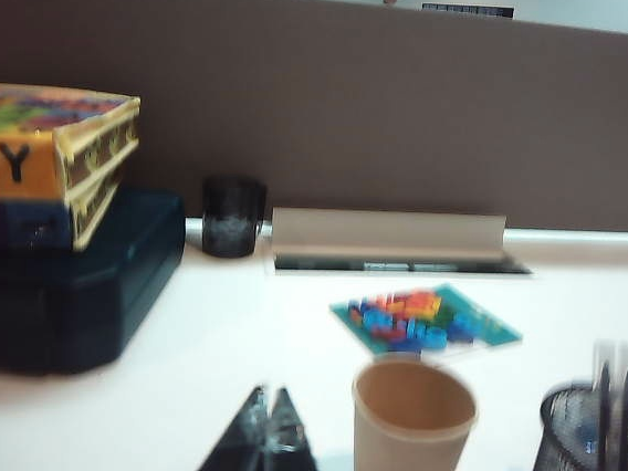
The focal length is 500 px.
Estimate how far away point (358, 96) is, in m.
0.719
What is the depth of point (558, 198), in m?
0.831
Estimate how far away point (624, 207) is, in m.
0.858
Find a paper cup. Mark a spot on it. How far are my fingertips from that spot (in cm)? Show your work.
Where the fingertips would meet: pixel (268, 408), depth ≈ 9.5 cm
Paper cup: pixel (415, 412), depth ≈ 34.1 cm
Ahead = object depth - fingertip depth = 34.1 - 9.5 = 24.6 cm
Right of the fingertips ≈ 7.5 cm
Down from the fingertips ≈ 10.2 cm
Distance = sqrt(ahead^2 + right^2 + down^2) = sqrt(24.6^2 + 7.5^2 + 10.2^2) = 27.7 cm
